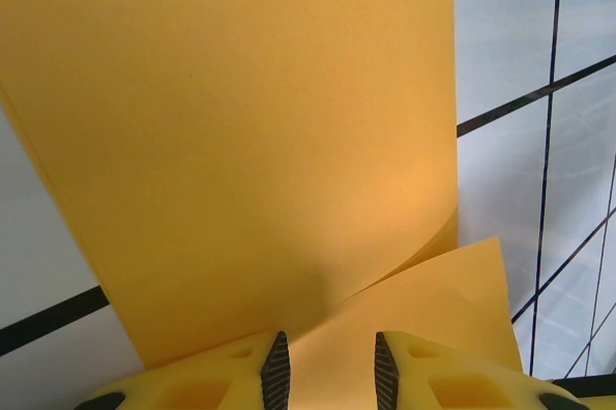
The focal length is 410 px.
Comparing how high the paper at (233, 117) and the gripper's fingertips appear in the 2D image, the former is higher.
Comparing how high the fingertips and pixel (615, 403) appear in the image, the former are higher.
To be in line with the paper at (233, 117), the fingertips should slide 2 cm left.
